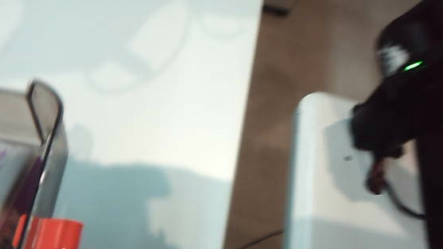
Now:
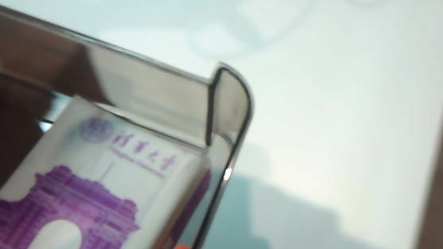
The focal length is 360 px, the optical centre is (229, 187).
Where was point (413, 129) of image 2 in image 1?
[216, 116]
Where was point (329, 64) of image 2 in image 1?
[144, 70]
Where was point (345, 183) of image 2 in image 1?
[167, 165]
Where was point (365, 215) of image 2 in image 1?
[185, 188]
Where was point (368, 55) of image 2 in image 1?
[176, 61]
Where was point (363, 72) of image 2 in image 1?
[172, 76]
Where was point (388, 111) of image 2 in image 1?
[196, 105]
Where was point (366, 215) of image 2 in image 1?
[186, 188]
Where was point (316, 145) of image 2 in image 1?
[139, 139]
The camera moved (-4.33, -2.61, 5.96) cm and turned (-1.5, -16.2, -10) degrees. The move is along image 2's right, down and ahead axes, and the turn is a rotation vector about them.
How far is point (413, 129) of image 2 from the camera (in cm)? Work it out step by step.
Match in image 1: (216, 116)
Lens distortion: small
Without the rotation = (216, 116) rotated by (1.5, 16.2, 10) degrees = (334, 111)
Shift in x = 334 - 413 = -79 px
Pixels from centre = 334 - 229 = 105 px
Depth = (focal length * move right - pixels from centre * move ahead) / shift = (360 * (-4.33) - 105 * 5.96) / (-79) = (-1558.8 - 625.8) / (-79) = -2184.6 / (-79) = 27.7 cm
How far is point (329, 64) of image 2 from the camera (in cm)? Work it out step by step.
Match in image 1: (144, 70)
Lens distortion: small
Without the rotation = (144, 70) rotated by (1.5, 16.2, 10) degrees = (269, 58)
Shift in x = 269 - 329 = -60 px
Pixels from centre = 269 - 229 = 40 px
Depth = (focal length * move right - pixels from centre * move ahead) / shift = (360 * (-4.33) - 40 * 5.96) / (-60) = (-1558.8 - 238.4) / (-60) = -1797.2 / (-60) = 30.0 cm
